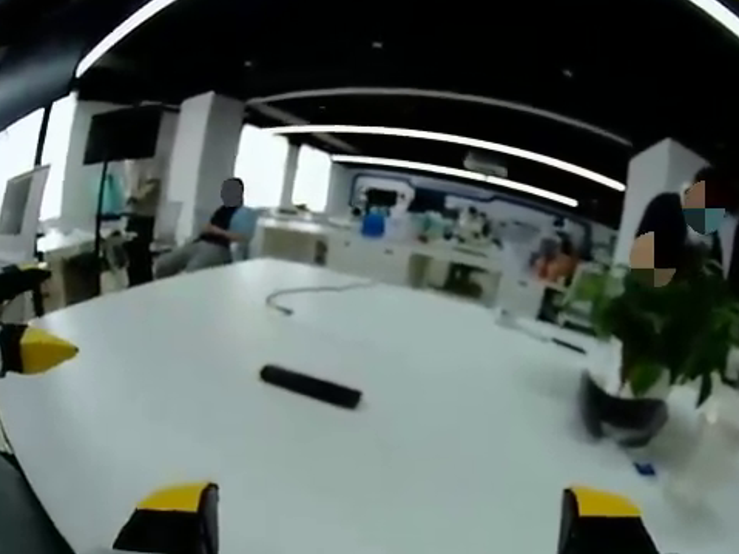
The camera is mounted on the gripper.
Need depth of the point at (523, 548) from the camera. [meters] About 0.19m.
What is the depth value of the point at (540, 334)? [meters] About 0.89m.
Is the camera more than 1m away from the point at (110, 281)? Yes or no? Yes.
